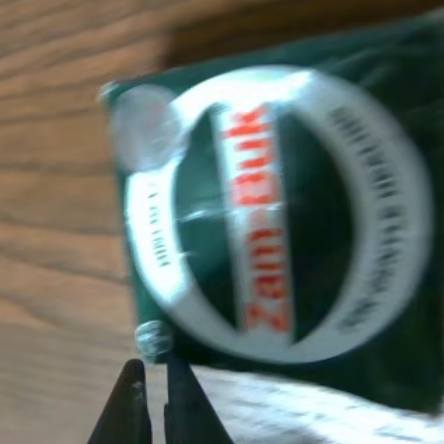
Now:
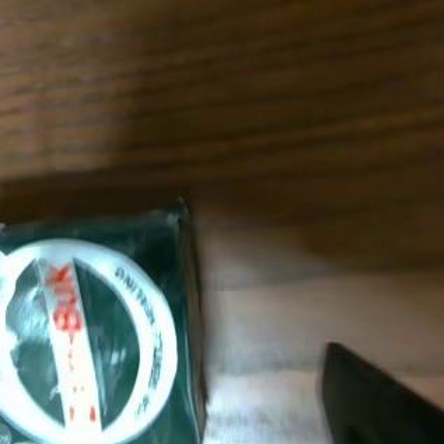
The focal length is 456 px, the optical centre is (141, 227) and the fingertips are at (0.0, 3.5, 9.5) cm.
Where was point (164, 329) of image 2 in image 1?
[411, 202]
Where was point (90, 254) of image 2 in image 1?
[297, 86]
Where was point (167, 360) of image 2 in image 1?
[410, 246]
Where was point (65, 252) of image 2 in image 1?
[260, 87]
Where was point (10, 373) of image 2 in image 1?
[175, 257]
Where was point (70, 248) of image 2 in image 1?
[268, 80]
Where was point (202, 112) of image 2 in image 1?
out of view
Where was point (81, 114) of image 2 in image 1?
out of view
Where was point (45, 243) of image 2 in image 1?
[233, 74]
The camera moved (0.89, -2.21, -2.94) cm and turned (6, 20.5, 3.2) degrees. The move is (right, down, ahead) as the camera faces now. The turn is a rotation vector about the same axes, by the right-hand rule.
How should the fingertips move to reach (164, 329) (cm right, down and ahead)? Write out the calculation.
Same point in image 1: (411, 202)
Lens distortion: small
Without the rotation = (411, 202) rotated by (-6, -20.5, -3.2) degrees = (222, 241)
Disparity in y = 241 − 329 = -88 px
Pixels from centre = 241 − 227 = 14 px
Depth = (focal length × move down − pixels from centre × move ahead) / disparity = (456 × (-2.21) − 14 × (-2.94)) / (-88) = (-1007.76 − (-41.16)) / (-88) = -966.6 / (-88) = 11.0 cm
Right of the camera = (x − centre x) × depth / focal length = (164 − 141) × 11.0 / 456 = 0.6 cm
Down from the camera = (y − centre y) × depth / focal length = (329 − 227) × 11.0 / 456 = 2.5 cm
Offset = (right, down, depth) − fingertips = (0.6, 2.5, 11.0) − (0.0, 3.5, 9.5) = (0.6, -1.0, 1.5) cm
Would closing now pinch that exact spot? no
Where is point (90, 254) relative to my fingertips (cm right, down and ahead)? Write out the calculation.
Same point in image 1: (297, 86)
Lens distortion: small
Without the rotation = (297, 86) rotated by (-6, -20.5, -3.2) degrees = (120, 140)
Disparity in y = 140 − 254 = -114 px
Pixels from centre = 140 − 227 = -87 px
Depth = (focal length × move down − pixels from centre × move ahead) / disparity = (456 × (-2.21) − (-87) × (-2.94)) / (-114) = (-1007.76 − 255.78) / (-114) = -1263.54 / (-114) = 11.1 cm
Right of the camera = (x − centre x) × depth / focal length = (90 − 141) × 11.1 / 456 = -1.2 cm
Down from the camera = (y − centre y) × depth / focal length = (254 − 227) × 11.1 / 456 = 0.7 cm
Offset = (right, down, depth) − fingertips = (-1.2, 0.7, 11.1) − (0.0, 3.5, 9.5) = (-1.2, -2.8, 1.6) cm
Would closing now pinch that exact spot? no
